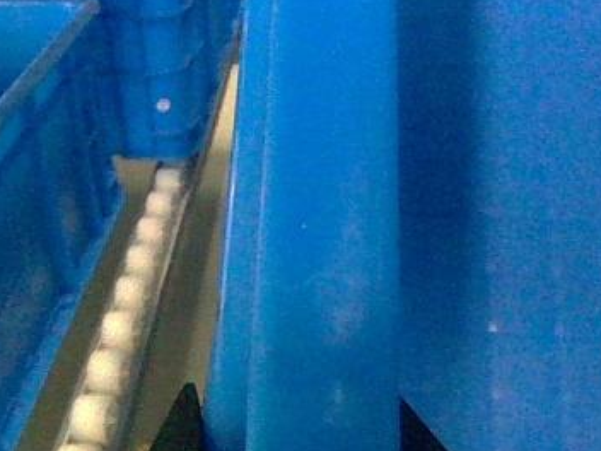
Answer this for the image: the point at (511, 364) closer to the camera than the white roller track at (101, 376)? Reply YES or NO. YES.
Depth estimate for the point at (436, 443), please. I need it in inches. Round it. Approximately 3 inches.
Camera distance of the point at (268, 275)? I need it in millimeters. I'd estimate 72 millimeters.
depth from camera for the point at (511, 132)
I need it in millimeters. Its depth is about 263 millimeters.
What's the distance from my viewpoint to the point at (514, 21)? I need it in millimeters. Estimated at 277 millimeters.
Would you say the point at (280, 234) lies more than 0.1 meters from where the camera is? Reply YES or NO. NO.
